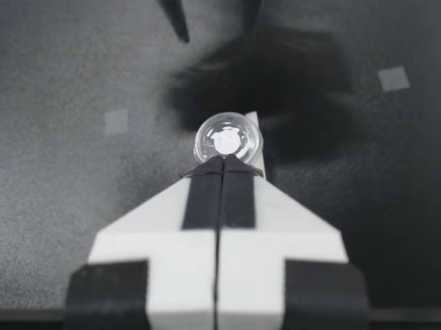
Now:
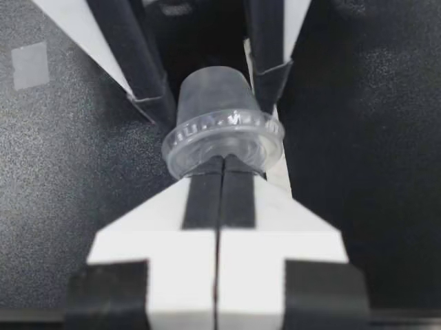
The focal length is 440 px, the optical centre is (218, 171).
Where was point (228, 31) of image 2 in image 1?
[237, 108]
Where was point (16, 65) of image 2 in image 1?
[107, 121]
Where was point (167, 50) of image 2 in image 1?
[200, 117]
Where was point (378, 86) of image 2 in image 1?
[321, 141]
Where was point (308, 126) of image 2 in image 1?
[280, 162]
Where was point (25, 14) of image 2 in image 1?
[116, 93]
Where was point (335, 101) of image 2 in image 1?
[297, 148]
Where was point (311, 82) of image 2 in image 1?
[283, 137]
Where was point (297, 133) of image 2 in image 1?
[274, 165]
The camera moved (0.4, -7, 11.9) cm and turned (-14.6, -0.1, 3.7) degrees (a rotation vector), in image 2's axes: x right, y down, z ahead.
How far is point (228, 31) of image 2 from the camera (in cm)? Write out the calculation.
Match in image 1: (237, 108)
Lens distortion: small
Without the rotation = (237, 108) rotated by (14.6, 0.1, -3.7) degrees = (231, -15)
Parallax in y = -15 - 31 = -46 px
Pixels from centre = -15 - 171 = -186 px
Depth = (focal length * move down - pixels from centre * move ahead) / parallax = (440 * (-7) - (-186) * 11.9) / (-46) = (-3080 - (-2213.4)) / (-46) = -866.6 / (-46) = 18.8 cm
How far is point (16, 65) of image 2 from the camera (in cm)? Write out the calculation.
Match in image 1: (107, 121)
Lens distortion: small
Without the rotation = (107, 121) rotated by (14.6, 0.1, -3.7) degrees = (94, 9)
Parallax in x = 94 - 16 = 78 px
Pixels from centre = 94 - 218 = -124 px
Depth = (focal length * move right - pixels from centre * move ahead) / parallax = (440 * 0.4 - (-124) * 11.9) / 78 = (176 - (-1475.6)) / 78 = 1651.6 / 78 = 21.2 cm
